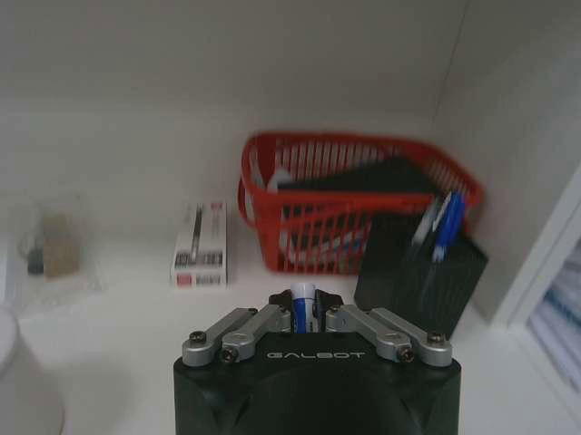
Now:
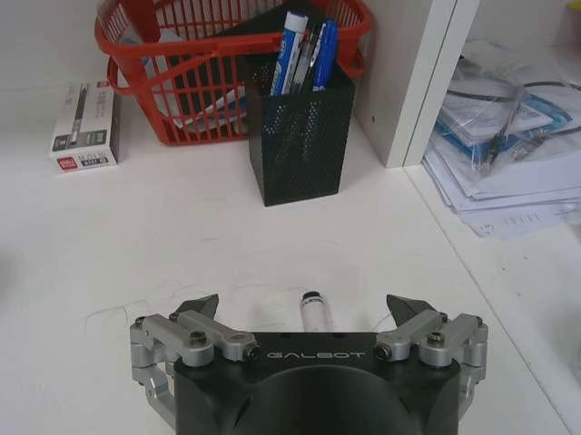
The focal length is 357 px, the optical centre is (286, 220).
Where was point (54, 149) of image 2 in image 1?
[175, 265]
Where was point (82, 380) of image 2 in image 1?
out of view
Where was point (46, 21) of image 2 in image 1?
[184, 152]
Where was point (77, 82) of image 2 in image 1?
[194, 200]
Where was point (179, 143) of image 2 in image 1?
[285, 272]
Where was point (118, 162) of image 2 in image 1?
[228, 283]
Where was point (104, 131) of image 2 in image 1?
[220, 254]
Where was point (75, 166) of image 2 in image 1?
[190, 283]
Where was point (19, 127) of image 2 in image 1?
[139, 235]
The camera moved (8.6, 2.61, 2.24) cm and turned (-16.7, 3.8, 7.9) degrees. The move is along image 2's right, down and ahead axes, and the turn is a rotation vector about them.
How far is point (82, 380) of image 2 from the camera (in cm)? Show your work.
Match in image 1: out of view, so can't triangulate
Depth ≈ 22.6 cm
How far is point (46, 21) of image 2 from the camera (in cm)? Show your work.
Match in image 1: (184, 152)
Lens distortion: small
Corrected for the turn = (184, 152) rotated by (16.7, -3.8, -7.9) degrees = (129, 51)
Disparity in x = 129 - 46 = 83 px
Pixels from centre = 129 - 286 = -157 px
Depth = (focal length · move right - pixels from centre · move ahead) / disparity = (357 · 8.6 - (-157) · 2.24) / 83 = (3070.2 - (-351.68)) / 83 = 3421.88 / 83 = 41.2 cm
